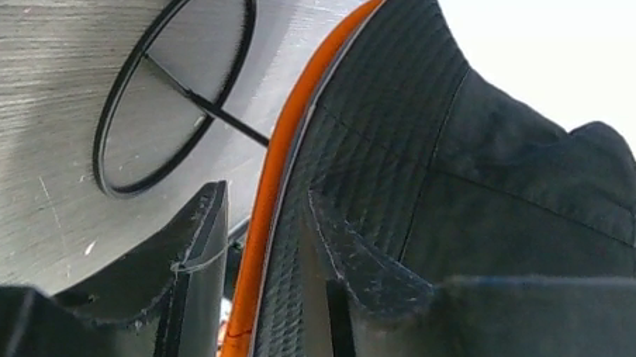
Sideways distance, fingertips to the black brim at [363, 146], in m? 0.039 meters right
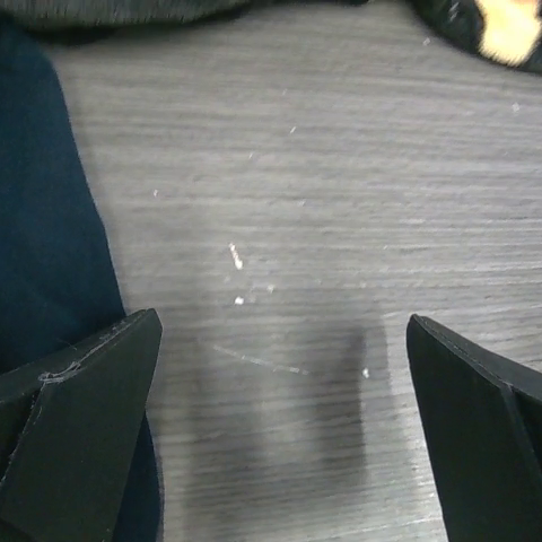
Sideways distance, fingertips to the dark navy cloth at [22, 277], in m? 0.080 meters left
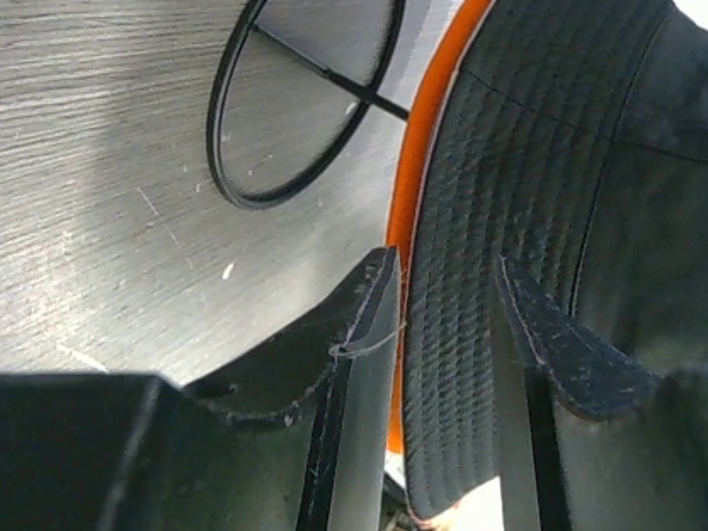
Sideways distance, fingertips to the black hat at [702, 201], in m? 0.082 meters right
